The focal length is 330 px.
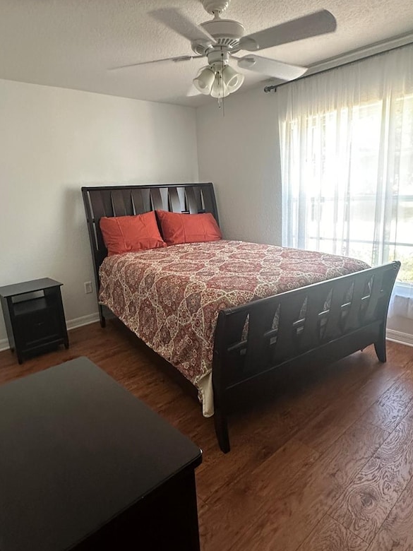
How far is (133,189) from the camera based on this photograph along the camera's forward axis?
354cm

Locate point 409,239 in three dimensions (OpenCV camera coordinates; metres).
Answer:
(1.58, -0.29, 2.59)

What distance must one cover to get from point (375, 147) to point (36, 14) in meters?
2.48

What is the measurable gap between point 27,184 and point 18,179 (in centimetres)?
8

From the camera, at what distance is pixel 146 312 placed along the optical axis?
2.42m

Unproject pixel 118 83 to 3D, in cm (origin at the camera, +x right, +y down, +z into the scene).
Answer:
(-81, -176, 299)

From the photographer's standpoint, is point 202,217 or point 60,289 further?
point 202,217

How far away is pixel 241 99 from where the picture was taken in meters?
3.57

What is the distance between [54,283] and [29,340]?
51 centimetres

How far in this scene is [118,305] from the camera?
2917 mm

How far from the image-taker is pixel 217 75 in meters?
1.97

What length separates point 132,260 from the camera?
2.85 metres

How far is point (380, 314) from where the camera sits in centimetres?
242

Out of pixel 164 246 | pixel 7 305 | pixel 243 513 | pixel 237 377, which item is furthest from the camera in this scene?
pixel 164 246

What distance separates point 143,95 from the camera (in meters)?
3.42

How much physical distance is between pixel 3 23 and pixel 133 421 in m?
2.32

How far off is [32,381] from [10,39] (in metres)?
2.23

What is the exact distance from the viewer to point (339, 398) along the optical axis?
2.13 metres

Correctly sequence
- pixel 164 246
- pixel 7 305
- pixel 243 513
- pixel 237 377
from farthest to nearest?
pixel 164 246 → pixel 7 305 → pixel 237 377 → pixel 243 513

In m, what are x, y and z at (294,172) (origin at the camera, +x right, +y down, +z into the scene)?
(0.85, -1.00, 3.20)

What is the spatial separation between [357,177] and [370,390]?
5.50ft

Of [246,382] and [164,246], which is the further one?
[164,246]

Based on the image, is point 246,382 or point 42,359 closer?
point 246,382
